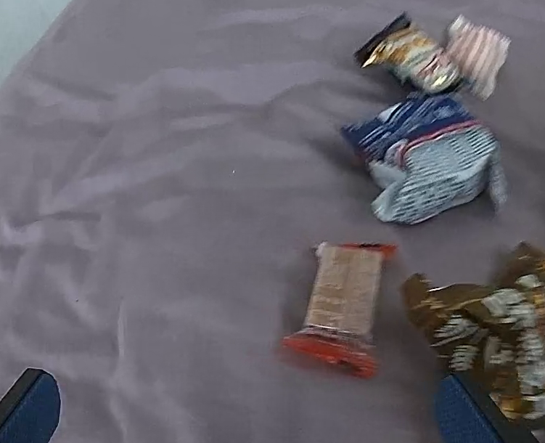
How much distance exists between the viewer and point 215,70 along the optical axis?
0.266 meters

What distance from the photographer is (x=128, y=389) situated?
0.534ft

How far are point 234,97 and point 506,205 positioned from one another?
0.161m

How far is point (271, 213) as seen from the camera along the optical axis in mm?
207

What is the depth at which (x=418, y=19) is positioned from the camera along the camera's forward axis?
0.288 meters

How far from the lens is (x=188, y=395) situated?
6.29 inches

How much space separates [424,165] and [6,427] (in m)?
0.183

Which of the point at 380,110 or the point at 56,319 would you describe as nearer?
the point at 56,319

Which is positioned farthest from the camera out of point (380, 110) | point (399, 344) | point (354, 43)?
point (354, 43)

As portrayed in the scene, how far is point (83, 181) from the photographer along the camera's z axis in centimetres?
22.6

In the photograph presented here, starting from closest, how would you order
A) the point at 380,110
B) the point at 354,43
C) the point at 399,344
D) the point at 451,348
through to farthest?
the point at 451,348, the point at 399,344, the point at 380,110, the point at 354,43

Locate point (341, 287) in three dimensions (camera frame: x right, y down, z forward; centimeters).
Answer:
(2.6, 2.5, 16.8)

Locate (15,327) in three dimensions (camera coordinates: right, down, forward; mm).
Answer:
(-123, 50, 184)

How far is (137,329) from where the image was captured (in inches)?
7.04

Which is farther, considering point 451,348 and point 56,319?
point 56,319

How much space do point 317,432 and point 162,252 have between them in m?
0.105

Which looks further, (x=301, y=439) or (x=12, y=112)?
(x=12, y=112)

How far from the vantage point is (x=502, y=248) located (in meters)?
0.187

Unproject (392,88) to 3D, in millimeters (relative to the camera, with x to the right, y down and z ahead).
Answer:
(72, -80, 253)

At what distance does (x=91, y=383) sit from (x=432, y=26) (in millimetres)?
304

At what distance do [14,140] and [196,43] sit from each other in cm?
13.4

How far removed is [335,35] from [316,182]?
129 millimetres

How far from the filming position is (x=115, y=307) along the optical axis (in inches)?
7.32
